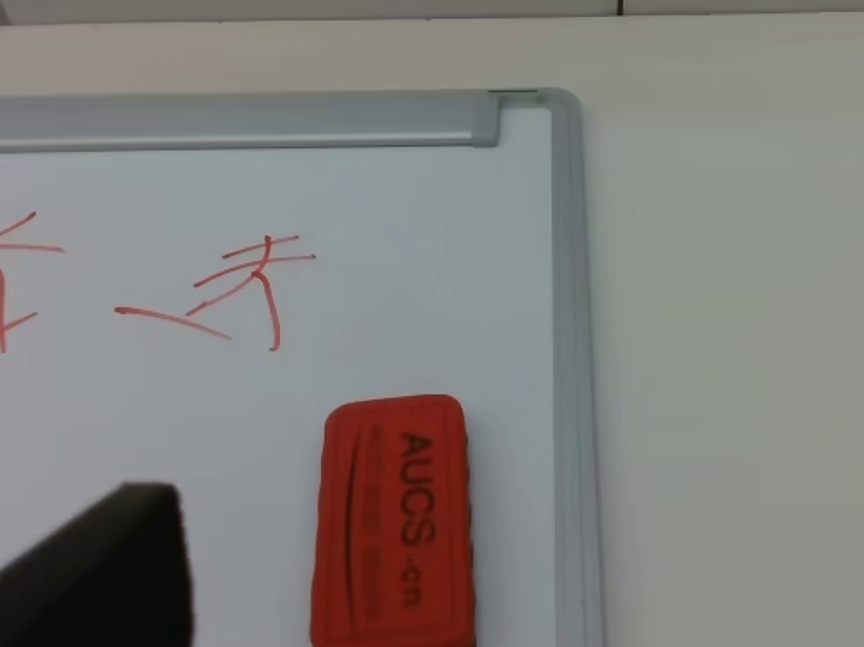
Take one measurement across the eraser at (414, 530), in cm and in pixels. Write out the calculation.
Actual size ≈ 5.6 cm
Endpoints: (318, 530), (470, 530)
Size in pixels = 470 - 318 = 152 px
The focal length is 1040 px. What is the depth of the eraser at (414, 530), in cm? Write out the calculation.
Distance from the camera = focal length · actual size / size in pixels = 1040 · 5.6 / 152 = 38.3 cm
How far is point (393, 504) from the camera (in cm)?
38.8
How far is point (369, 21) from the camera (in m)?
0.635
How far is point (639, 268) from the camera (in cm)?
49.7
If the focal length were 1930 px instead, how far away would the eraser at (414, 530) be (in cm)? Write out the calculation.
Distance from the camera = focal length · actual size / size in pixels = 1930 · 5.6 / 152 = 71.1 cm
